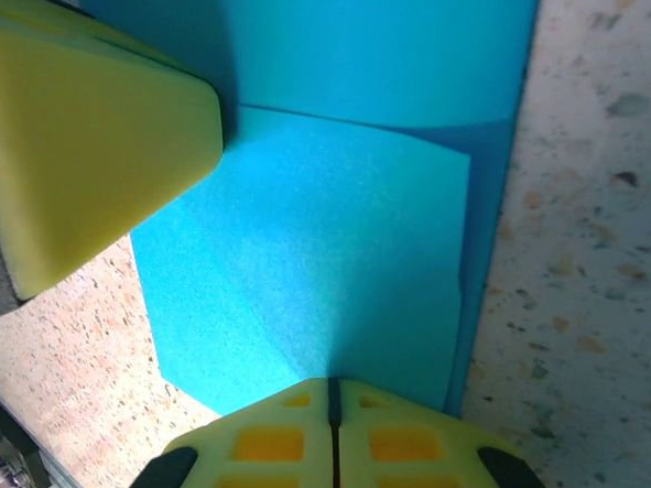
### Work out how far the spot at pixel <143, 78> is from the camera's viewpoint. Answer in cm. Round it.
6 centimetres

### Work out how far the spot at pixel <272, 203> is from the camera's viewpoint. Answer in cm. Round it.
8 centimetres

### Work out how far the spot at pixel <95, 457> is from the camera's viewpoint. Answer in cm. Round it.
24 centimetres

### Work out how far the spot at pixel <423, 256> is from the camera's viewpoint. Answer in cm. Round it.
7 centimetres

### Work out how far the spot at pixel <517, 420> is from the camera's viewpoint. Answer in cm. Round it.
7 centimetres

